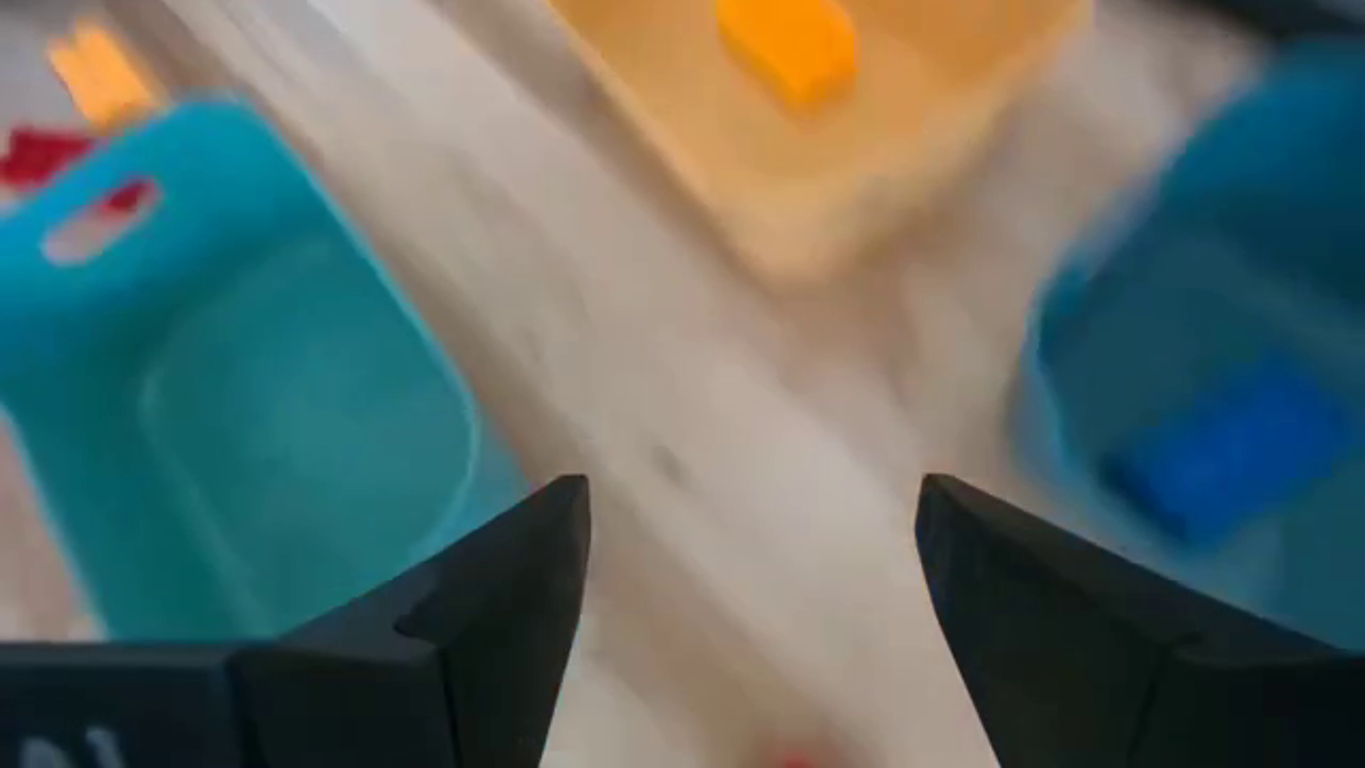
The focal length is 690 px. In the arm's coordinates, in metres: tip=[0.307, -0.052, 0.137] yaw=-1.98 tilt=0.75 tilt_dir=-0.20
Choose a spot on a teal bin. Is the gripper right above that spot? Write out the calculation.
Teal bin: pixel (267, 455)
Spot straight below the gripper: (801, 585)
Error right in the picture ≈ -0.219 m
Error up in the picture ≈ 0.053 m
Picture right, in the arm's axes = (cos(yaw), sin(yaw)) = (cos(-1.98), sin(-1.98)) = (-0.398, -0.917)
Picture up, in the arm's axes = (-sin(yaw), cos(yaw)) = (0.917, -0.398)
Move = error right × picture right + error up × picture up = -0.219 × (-0.398, -0.917) + 0.053 × (0.917, -0.398) = (0.136, 0.180) m
New position = tip + move = (0.307, -0.052) + (0.136, 0.180) = (0.443, 0.128) m
Length of the move = √(0.136² + 0.180²) = 0.226 m
Lined up (within 0.02 m)? 0.226 ≥ 0.02, so no
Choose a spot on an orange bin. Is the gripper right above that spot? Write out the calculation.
Orange bin: pixel (918, 97)
Spot straight below the gripper: (801, 585)
Error right in the picture ≈ 0.061 m
Error up in the picture ≈ 0.201 m
Picture right, in the arm's axes = (cos(yaw), sin(yaw)) = (cos(-1.98), sin(-1.98)) = (-0.398, -0.917)
Picture up, in the arm's axes = (-sin(yaw), cos(yaw)) = (0.917, -0.398)
Move = error right × picture right + error up × picture up = 0.061 × (-0.398, -0.917) + 0.201 × (0.917, -0.398) = (0.160, -0.136) m
New position = tip + move = (0.307, -0.052) + (0.160, -0.136) = (0.467, -0.188) m
Length of the move = √(0.160² + (-0.136)²) = 0.210 m
Lined up (within 0.02 m)? 0.210 ≥ 0.02, so no
